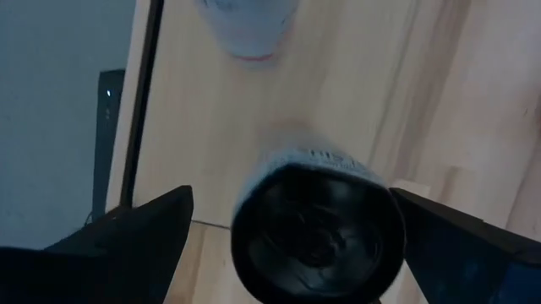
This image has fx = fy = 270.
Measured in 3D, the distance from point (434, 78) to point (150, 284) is 0.302 m.
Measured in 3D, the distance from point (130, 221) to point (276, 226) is 0.042 m.
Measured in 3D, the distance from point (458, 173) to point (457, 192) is 0.021 m.
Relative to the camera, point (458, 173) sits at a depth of 0.288 m.
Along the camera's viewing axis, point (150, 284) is 0.073 m out.
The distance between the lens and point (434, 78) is 0.274 m.
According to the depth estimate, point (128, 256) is 0.062 m from the camera.
